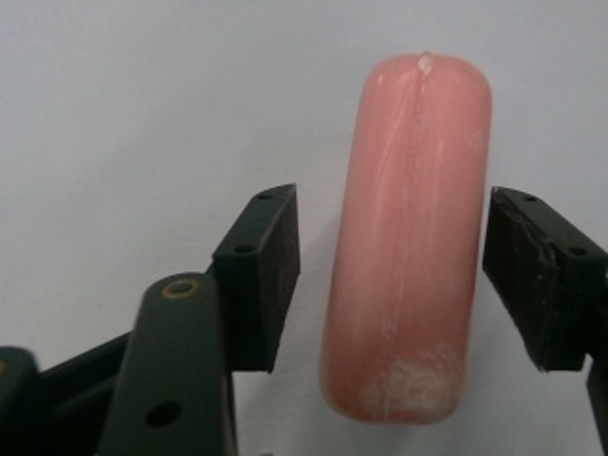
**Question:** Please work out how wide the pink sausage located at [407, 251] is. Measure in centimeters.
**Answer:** The pink sausage located at [407, 251]: about 2.8 cm.

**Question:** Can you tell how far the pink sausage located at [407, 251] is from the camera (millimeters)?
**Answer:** 81 mm from the camera.

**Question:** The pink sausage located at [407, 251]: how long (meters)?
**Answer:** 0.076 m.

